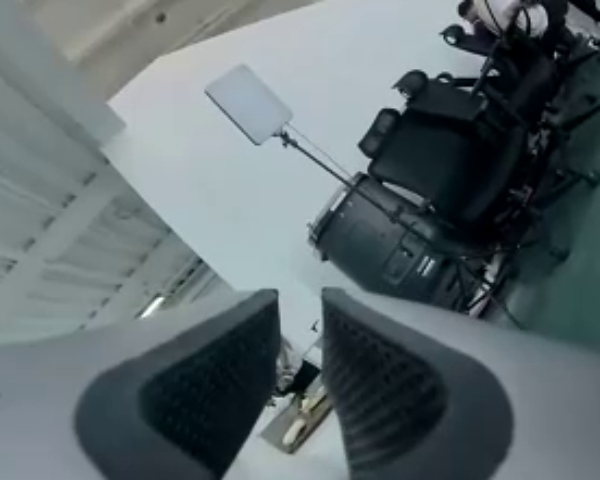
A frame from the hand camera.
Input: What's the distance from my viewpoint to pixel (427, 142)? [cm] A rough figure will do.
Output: 190
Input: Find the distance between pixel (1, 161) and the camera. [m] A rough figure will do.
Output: 1.67
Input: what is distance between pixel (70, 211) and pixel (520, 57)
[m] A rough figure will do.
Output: 3.80
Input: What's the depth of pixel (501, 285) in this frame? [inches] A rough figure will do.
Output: 67
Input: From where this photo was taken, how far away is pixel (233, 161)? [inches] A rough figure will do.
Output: 103
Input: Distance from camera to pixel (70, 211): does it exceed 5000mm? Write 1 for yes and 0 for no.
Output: 0
